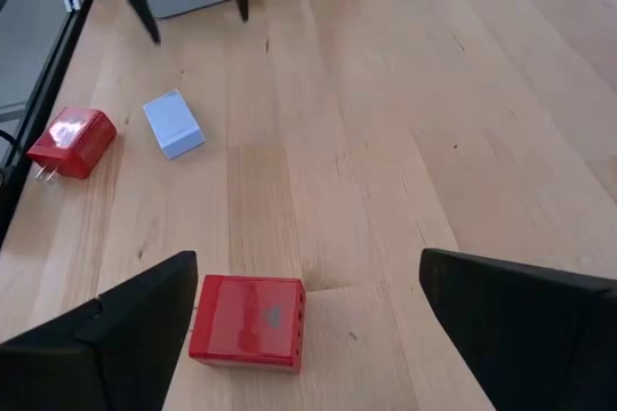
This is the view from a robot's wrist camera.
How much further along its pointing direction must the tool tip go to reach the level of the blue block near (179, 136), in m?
The blue block near (179, 136) is 0.200 m ahead.

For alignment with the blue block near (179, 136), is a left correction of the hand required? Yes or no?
yes

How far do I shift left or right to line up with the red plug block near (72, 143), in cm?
17.9 cm to the left to line up with the red plug block near (72, 143).

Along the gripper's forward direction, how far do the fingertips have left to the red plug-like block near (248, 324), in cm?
That'd be 6.1 cm.

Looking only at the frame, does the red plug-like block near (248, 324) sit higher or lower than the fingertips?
The red plug-like block near (248, 324) is lower in the frame.

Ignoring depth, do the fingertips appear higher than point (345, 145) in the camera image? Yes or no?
No.

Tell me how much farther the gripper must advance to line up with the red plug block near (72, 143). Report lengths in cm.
20.1 cm forward.

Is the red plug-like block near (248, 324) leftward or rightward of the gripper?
Left.

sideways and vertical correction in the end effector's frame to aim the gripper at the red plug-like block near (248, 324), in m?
The sideways and vertical offset from the gripper's axis to the red plug-like block near (248, 324) is 0.027 m to the left and 0.069 m down.

